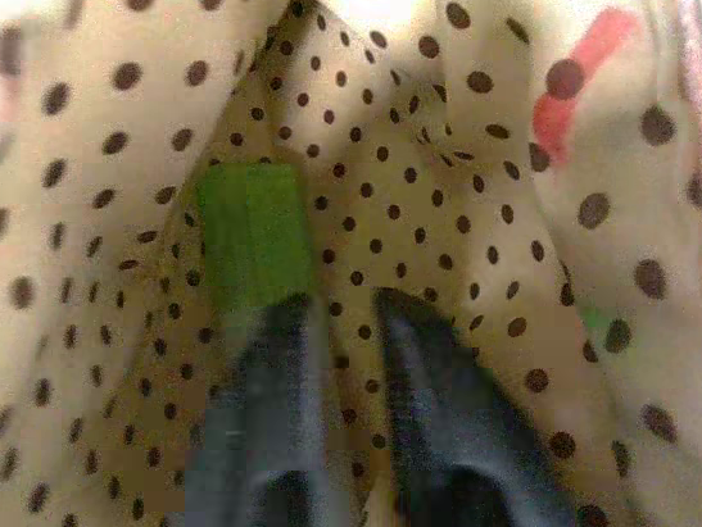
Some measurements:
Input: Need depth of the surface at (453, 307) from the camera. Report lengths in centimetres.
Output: 11.5 centimetres
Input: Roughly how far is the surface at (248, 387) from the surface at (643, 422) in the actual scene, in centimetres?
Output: 5.0 centimetres
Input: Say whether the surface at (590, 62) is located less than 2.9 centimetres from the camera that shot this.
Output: No
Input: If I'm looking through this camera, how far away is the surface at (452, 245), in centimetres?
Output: 11.3 centimetres
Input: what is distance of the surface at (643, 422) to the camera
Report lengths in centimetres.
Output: 6.3 centimetres
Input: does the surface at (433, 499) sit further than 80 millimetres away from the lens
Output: No
